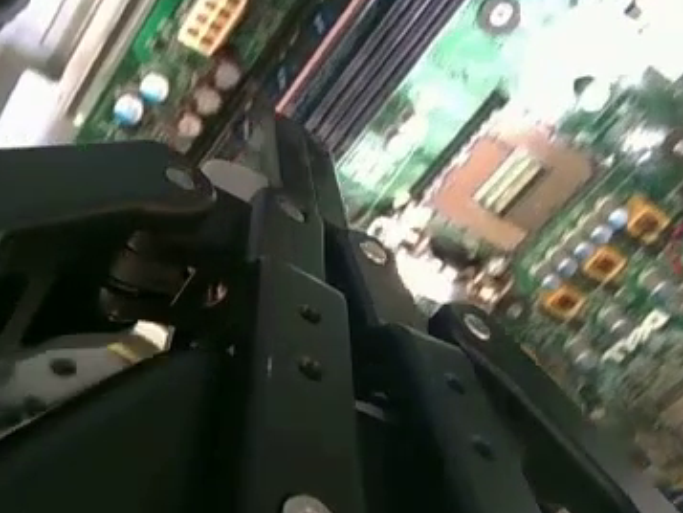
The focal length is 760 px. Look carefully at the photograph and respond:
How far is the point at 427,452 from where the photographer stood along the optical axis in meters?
0.083

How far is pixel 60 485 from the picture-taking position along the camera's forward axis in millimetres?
64

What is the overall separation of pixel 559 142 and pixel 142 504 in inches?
7.45

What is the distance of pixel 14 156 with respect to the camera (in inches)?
3.56

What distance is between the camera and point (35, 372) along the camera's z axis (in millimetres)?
272

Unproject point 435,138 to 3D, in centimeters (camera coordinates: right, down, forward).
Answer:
(2.7, -3.5, 22.5)

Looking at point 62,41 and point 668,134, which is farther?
point 668,134

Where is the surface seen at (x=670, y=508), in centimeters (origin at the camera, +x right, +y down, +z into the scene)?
(4.0, 3.0, 10.0)

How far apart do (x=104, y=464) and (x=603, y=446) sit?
68mm

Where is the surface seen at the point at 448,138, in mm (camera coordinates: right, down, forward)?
(31, -35, 225)

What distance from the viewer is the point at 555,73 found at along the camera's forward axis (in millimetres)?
217

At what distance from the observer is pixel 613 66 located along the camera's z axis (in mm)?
218

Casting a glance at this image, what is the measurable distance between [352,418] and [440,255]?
17.1 cm

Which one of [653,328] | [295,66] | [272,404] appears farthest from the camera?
[653,328]

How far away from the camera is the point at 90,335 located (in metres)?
0.102

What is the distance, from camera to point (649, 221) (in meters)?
0.246

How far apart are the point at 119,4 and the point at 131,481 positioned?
0.163 meters

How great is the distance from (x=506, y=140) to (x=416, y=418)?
0.154 metres

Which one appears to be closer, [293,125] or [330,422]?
[330,422]

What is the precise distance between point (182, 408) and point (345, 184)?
156 mm

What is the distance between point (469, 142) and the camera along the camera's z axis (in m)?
0.226

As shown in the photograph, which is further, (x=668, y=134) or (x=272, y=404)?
(x=668, y=134)

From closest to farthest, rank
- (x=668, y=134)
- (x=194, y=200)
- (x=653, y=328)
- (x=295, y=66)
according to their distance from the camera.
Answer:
(x=194, y=200) → (x=295, y=66) → (x=668, y=134) → (x=653, y=328)
